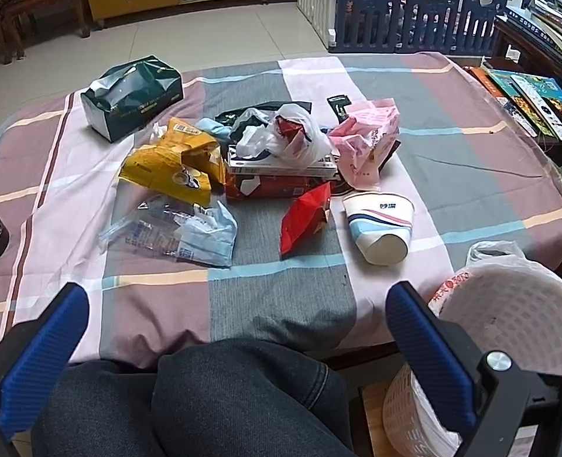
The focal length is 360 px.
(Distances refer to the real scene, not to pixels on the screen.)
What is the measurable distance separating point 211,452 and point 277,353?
0.13 meters

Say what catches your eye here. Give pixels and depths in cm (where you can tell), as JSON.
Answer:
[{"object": "green tissue box", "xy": [132, 98], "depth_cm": 50.7}, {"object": "pink bag", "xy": [368, 142], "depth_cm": 44.2}, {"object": "yellow snack bag", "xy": [172, 162], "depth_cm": 38.9}, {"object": "clear plastic wrapper", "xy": [172, 232]}, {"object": "red wrapper", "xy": [305, 215], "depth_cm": 39.4}, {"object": "white plastic bag", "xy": [286, 139], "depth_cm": 40.5}]

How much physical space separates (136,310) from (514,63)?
1063 mm

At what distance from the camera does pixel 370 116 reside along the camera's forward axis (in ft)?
1.47

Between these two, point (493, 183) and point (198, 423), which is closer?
point (198, 423)

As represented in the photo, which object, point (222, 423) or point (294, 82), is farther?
point (294, 82)

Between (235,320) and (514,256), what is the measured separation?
35.5cm

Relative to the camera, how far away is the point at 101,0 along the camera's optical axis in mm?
1787

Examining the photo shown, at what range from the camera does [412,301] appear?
0.11 metres

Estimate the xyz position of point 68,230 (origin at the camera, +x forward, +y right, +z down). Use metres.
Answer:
(0.417, -0.279, 0.009)

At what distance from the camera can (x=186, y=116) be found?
0.56 metres

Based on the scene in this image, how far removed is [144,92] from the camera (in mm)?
522

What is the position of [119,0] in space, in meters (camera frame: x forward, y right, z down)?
(1.829, -1.031, -1.473)

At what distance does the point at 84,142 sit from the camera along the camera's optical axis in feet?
1.72

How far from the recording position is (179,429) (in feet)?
0.77

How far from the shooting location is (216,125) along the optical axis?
0.48 m

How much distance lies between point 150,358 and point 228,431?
0.15 metres
